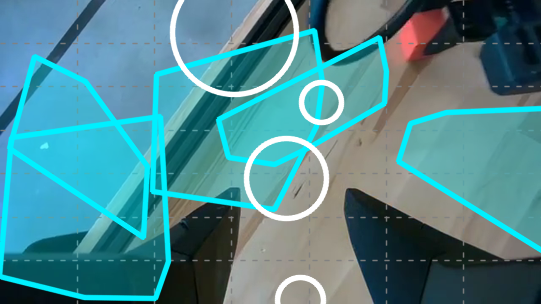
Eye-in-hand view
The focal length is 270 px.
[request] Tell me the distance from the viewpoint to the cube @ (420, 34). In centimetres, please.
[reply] 23.9
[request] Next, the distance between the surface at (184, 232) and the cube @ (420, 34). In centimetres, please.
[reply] 26.1
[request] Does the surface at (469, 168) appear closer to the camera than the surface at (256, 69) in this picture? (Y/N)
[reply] Y
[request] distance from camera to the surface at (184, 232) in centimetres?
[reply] 6.9
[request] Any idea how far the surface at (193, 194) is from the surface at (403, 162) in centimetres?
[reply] 20.2
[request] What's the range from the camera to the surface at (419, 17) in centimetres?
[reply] 24.1
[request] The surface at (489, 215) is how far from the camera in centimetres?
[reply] 23.1
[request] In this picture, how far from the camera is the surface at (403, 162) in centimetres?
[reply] 24.9
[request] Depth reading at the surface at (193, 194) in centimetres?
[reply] 27.2
